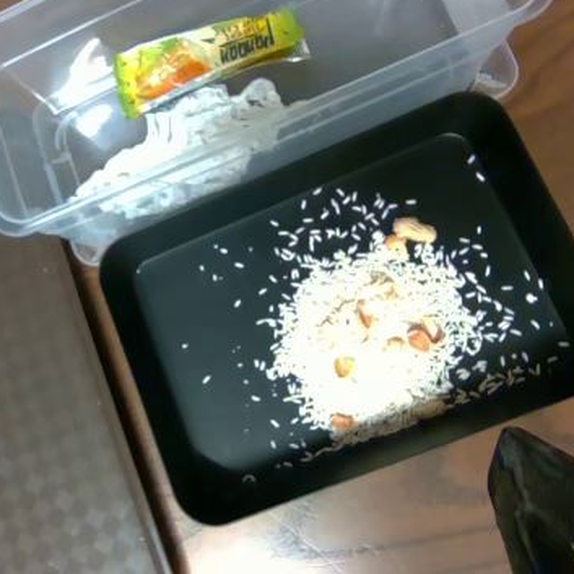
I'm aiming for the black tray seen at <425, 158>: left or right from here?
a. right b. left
a. right
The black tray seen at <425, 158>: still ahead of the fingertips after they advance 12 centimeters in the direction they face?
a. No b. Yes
b. Yes
